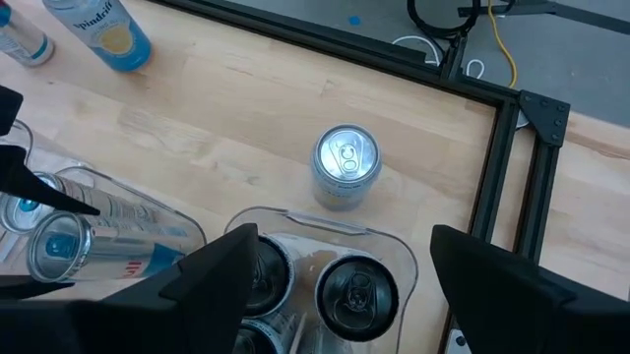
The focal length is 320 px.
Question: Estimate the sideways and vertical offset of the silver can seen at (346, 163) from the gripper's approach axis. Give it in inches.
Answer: In the tool frame, pointing the fingers straight at the silver can seen at (346, 163) calls for a shift of 0.6 in right and 1.1 in down.

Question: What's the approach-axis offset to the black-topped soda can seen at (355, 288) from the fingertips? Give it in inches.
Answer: Approximately 3.1 in.

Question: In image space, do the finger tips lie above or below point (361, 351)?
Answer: The finger tips appear above point (361, 351) in the picture.

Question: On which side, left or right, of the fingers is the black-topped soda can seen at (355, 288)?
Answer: Going by the photo, right.

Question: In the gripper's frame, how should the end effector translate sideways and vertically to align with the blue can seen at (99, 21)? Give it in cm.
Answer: The in-plane displacement from the gripper axis to the blue can seen at (99, 21) amounts to 25.5 cm left and 9.7 cm up.

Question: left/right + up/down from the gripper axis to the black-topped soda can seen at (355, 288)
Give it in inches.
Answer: Move the gripper 0.6 in right and 3.5 in down.

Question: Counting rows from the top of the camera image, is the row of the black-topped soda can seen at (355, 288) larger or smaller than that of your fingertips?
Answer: The row number is larger for the black-topped soda can seen at (355, 288).

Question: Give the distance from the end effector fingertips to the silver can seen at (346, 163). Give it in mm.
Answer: Distance is 170 mm.

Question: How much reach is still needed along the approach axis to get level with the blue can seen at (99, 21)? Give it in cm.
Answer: That'd be 29.7 cm.

